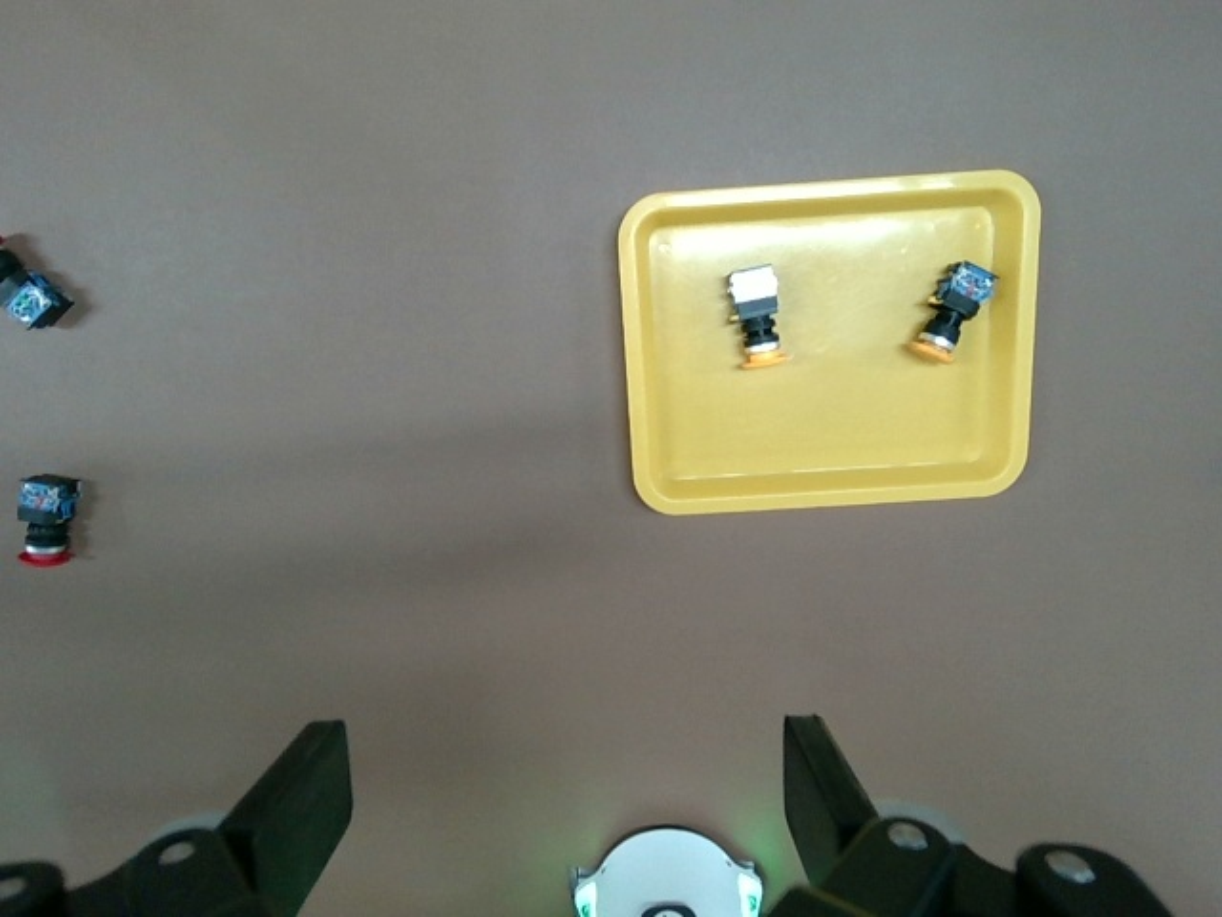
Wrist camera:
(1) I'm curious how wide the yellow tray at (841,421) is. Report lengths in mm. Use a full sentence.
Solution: The yellow tray at (841,421) is approximately 333 mm in width.
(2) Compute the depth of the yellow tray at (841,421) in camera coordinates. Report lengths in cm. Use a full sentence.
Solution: The yellow tray at (841,421) lies at roughly 64.1 cm from the camera.
